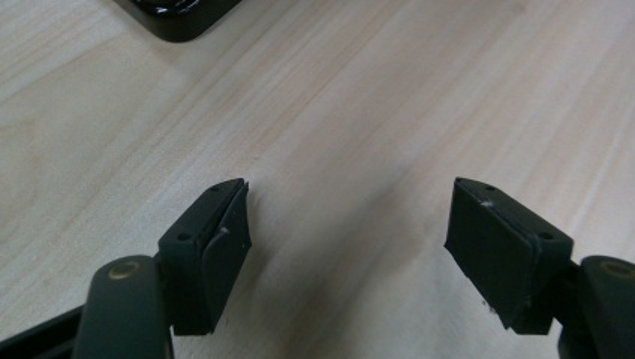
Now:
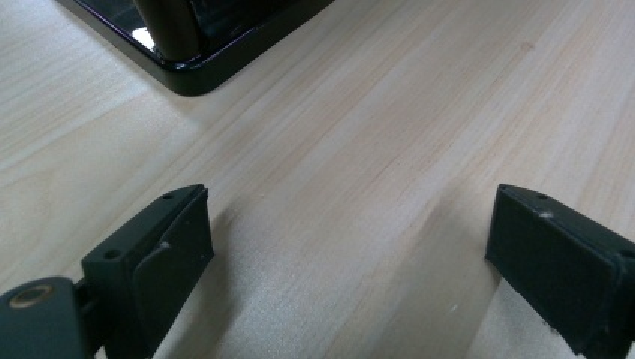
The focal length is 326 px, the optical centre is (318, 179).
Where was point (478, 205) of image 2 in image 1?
[449, 172]
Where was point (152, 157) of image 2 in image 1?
[140, 111]
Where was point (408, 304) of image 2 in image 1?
[382, 256]
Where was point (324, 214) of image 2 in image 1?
[314, 176]
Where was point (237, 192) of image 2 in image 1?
[231, 152]
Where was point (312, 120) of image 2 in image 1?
[304, 78]
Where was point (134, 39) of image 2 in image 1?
out of view
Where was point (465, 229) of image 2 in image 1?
[435, 194]
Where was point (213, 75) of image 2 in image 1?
[199, 20]
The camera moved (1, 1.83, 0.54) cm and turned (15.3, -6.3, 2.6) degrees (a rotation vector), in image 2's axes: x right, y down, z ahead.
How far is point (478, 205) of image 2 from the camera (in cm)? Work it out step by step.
In image 1: (449, 172)
Lens distortion: small
Without the rotation = (449, 172) rotated by (-15.3, 6.3, -2.6) degrees = (499, 255)
Parallax in y = 255 - 205 = 50 px
Pixels from centre = 255 - 179 = 76 px
Depth = (focal length * move down - pixels from centre * move ahead) / parallax = (326 * 1.83 - 76 * 0.54) / 50 = (596.58 - 41.04) / 50 = 555.54 / 50 = 11.1 cm
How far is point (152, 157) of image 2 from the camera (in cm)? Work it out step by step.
In image 1: (140, 111)
Lens distortion: small
Without the rotation = (140, 111) rotated by (-15.3, 6.3, -2.6) degrees = (186, 207)
Parallax in y = 207 - 157 = 50 px
Pixels from centre = 207 - 179 = 28 px
Depth = (focal length * move down - pixels from centre * move ahead) / parallax = (326 * 1.83 - 28 * 0.54) / 50 = (596.58 - 15.12) / 50 = 581.46 / 50 = 11.6 cm
